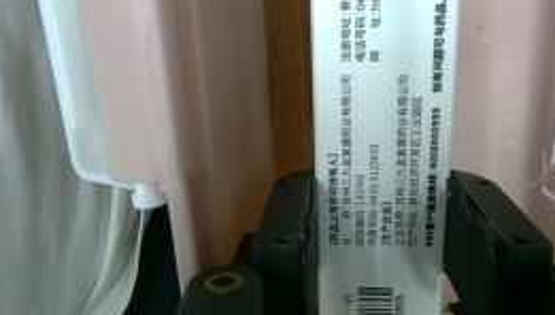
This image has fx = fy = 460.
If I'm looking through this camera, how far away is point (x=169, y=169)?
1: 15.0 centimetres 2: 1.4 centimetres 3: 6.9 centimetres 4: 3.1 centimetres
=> 3: 6.9 centimetres
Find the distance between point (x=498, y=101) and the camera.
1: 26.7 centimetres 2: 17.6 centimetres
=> 2: 17.6 centimetres
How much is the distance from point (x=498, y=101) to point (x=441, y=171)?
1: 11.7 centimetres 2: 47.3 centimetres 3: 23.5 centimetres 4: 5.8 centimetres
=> 1: 11.7 centimetres
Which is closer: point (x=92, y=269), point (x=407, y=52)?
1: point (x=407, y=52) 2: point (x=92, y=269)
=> 1: point (x=407, y=52)
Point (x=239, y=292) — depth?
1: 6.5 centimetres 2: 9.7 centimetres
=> 1: 6.5 centimetres
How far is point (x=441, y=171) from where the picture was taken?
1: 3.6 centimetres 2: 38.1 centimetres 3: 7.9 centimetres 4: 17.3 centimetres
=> 3: 7.9 centimetres
